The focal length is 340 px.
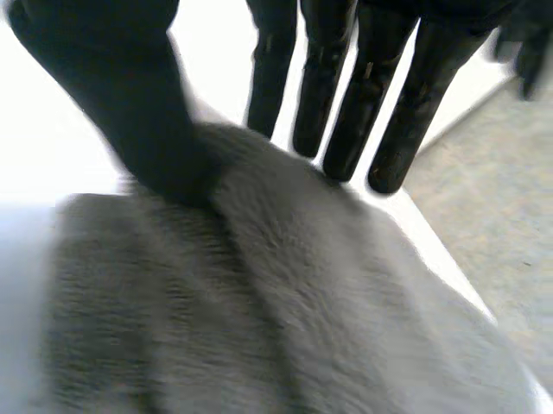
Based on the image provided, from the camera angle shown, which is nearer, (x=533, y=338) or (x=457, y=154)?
(x=533, y=338)

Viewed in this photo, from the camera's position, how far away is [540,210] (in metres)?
0.620

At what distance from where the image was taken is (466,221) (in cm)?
71.2

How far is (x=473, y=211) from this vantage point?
70.8 cm

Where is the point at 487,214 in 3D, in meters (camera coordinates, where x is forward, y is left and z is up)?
(0.685, -0.435, -0.021)

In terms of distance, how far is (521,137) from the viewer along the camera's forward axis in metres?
0.697

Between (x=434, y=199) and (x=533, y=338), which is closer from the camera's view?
(x=533, y=338)

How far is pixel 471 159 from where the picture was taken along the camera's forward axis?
2.488ft

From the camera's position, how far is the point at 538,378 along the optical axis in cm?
53.3

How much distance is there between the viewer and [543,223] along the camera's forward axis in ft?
1.998

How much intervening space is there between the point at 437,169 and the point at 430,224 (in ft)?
0.467

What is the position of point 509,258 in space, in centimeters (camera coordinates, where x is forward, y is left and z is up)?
(62.6, -43.8, -10.1)

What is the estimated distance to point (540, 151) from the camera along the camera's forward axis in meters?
0.660

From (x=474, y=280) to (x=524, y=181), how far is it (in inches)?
8.57

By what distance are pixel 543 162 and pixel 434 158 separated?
8.77 inches

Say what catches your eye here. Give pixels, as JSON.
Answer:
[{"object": "towel", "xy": [260, 311]}]

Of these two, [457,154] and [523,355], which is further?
[457,154]

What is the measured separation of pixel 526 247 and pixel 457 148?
280mm
